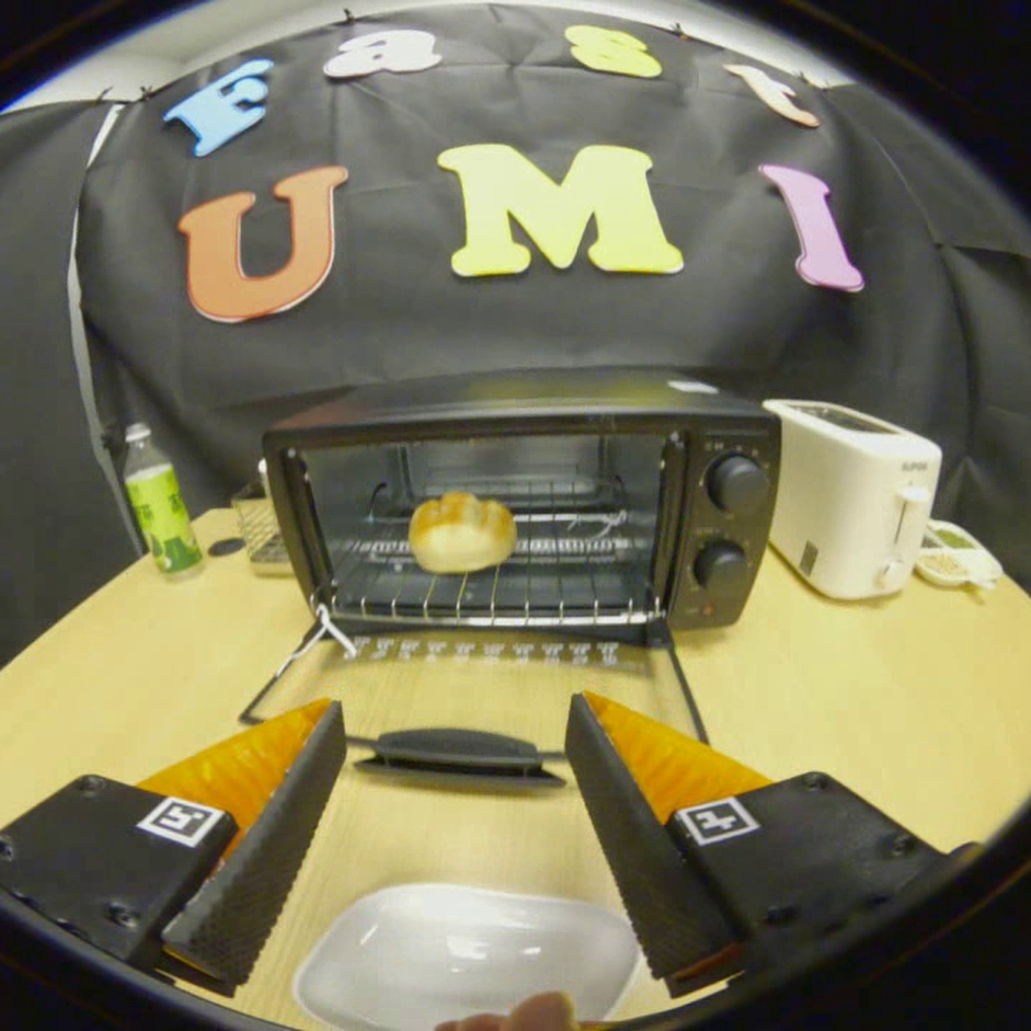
- If the camera fired its flash, would the green bottle at <156, 506> catch less of that light than the white toaster?
= yes
- Of the green bottle at <156, 506> and the white toaster, how many sit further right in the photo than the white toaster: none or one?
= none
- If you ran np.flipud on the photo, which side would the green bottle at <156, 506> appear on, left or right?
= left
